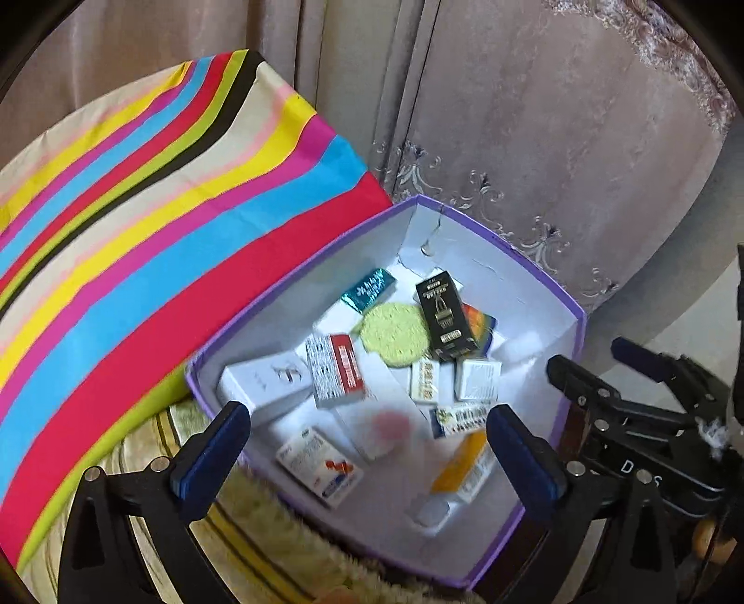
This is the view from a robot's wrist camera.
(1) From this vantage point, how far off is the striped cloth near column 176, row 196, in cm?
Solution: Estimated at 27.2 cm.
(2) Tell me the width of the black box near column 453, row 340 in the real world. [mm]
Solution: I'd put it at 39 mm.
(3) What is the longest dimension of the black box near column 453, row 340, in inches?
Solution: It's about 3.4 in long.
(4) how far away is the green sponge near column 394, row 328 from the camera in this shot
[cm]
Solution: I'd estimate 31.1 cm.
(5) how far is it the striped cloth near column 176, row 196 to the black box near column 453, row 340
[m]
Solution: Estimated: 0.363 m.
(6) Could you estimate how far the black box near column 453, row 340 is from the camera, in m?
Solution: I'd estimate 0.271 m.
